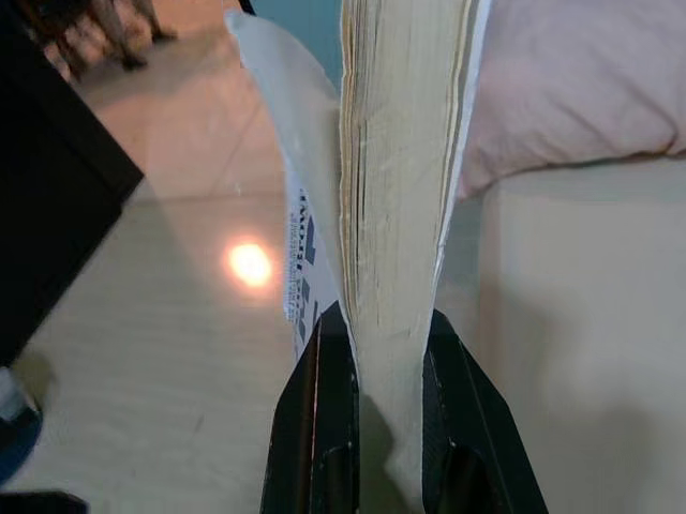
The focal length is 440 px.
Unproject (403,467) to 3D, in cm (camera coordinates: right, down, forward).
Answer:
(1.2, 4.2, 8.3)

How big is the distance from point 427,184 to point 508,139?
0.517 m

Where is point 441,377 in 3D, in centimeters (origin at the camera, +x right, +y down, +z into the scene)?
(1.7, 2.2, 7.3)

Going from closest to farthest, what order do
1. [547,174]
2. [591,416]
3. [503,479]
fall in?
[503,479] → [591,416] → [547,174]

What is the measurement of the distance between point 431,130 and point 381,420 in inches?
2.10

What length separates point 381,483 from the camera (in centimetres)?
8.3

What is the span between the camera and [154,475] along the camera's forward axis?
94.8 cm

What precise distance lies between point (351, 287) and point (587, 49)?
54.5cm

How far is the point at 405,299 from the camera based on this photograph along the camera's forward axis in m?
0.078

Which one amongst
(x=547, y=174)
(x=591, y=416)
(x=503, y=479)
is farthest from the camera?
(x=547, y=174)

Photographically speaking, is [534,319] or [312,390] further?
[534,319]

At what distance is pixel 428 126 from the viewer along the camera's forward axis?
74 millimetres

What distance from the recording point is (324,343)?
79 mm

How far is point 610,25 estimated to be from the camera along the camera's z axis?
0.482 metres

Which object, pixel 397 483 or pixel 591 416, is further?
pixel 591 416

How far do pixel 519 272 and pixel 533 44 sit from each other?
0.286 metres

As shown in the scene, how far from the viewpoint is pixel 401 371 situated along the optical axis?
0.263ft

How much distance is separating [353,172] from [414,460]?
0.184ft

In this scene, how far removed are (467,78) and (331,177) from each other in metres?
0.029

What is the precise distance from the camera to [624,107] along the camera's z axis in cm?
46.2

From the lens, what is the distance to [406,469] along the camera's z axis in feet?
0.273

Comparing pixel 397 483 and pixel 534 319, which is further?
pixel 534 319

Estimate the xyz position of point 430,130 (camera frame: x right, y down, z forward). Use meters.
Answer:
(0.015, -0.020, 0.074)
